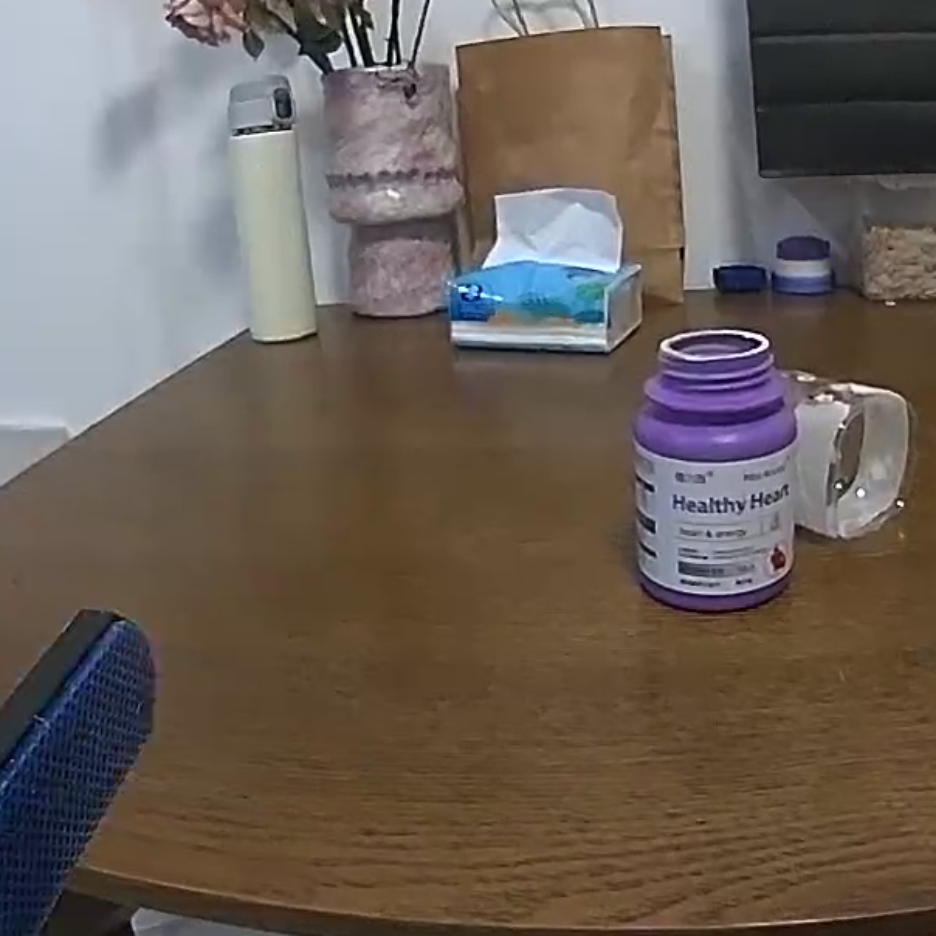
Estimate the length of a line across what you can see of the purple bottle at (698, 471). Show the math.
True size: about 6.0 cm
Edge pixels: (633, 471), (794, 471)
Size in pixels = 794 - 633 = 161 px
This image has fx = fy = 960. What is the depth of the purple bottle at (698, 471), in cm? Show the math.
Depth = focal length * true size / size in pixels = 960 * 6.0 / 161 = 35.8 cm
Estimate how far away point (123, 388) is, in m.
1.087
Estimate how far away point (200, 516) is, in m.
0.467
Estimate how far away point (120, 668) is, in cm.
9.7
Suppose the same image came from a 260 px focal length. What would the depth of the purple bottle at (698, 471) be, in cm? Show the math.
Depth = focal length * true size / size in pixels = 260 * 6.0 / 161 = 9.7 cm
